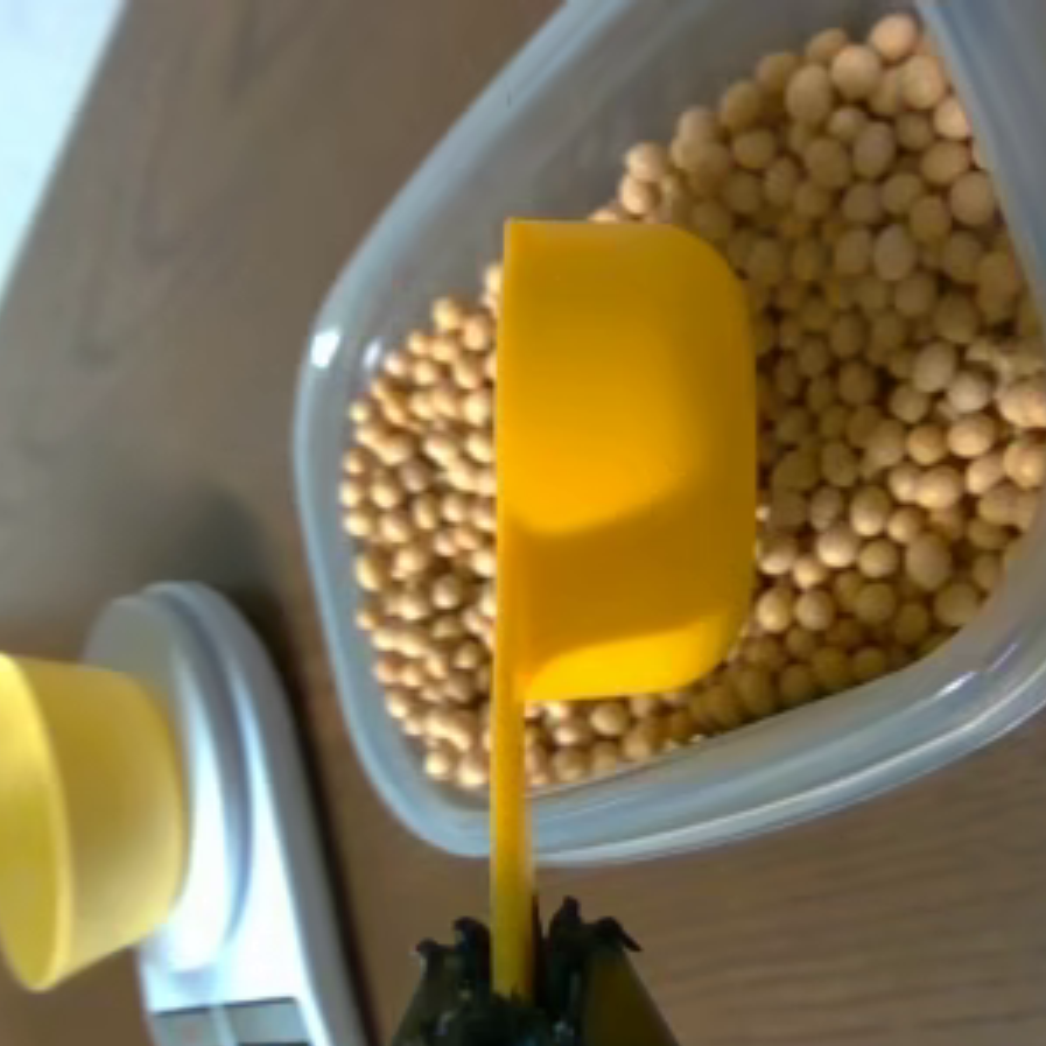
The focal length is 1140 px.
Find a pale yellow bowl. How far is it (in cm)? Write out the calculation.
Location: (71, 767)
Endpoints: (62, 666), (91, 961)
Apparent size = √((91 − 62)² + (961 − 666)²) = 296 px
Physical size ≈ 9.9 cm
Depth = focal length × physical size / apparent size = 1140 × 9.9 / 296 = 38.1 cm
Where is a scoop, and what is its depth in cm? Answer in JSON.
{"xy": [599, 449], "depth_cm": 12.7}
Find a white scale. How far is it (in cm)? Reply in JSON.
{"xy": [250, 998], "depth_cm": 39.6}
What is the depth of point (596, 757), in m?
0.194
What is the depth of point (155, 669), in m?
0.399
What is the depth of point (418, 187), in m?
0.194
